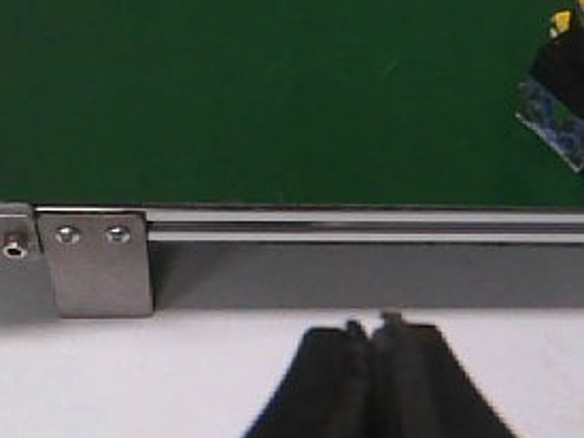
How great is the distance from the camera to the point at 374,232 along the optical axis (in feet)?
1.152

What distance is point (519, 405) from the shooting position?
382mm

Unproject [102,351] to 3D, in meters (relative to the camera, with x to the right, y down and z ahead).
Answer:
(-0.067, 0.047, 0.385)

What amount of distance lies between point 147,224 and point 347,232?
66mm

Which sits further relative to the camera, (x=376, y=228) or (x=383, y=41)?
(x=383, y=41)

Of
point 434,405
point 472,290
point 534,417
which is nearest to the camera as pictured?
point 434,405

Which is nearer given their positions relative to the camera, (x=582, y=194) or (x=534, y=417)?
(x=582, y=194)

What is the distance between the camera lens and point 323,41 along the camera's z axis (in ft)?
1.245

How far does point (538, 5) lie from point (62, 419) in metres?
0.232

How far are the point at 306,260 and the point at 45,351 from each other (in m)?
0.101

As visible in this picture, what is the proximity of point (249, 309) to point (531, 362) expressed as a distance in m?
0.108

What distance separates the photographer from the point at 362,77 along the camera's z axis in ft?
1.218

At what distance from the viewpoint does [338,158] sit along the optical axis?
35.1 centimetres

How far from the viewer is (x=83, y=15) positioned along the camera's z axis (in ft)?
1.241

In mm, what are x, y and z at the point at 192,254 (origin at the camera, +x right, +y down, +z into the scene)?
(-38, 13, 408)

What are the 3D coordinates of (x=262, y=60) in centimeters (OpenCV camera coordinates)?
(-1.1, -5.7, 37.3)

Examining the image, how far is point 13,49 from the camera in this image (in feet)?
1.207

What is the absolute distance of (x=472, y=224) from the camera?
34.7cm

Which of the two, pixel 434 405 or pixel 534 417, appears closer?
pixel 434 405

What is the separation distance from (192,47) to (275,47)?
30mm

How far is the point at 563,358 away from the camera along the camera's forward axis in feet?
1.289

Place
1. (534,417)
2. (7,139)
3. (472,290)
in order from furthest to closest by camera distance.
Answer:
1. (472,290)
2. (534,417)
3. (7,139)

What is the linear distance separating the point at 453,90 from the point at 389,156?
0.039 m
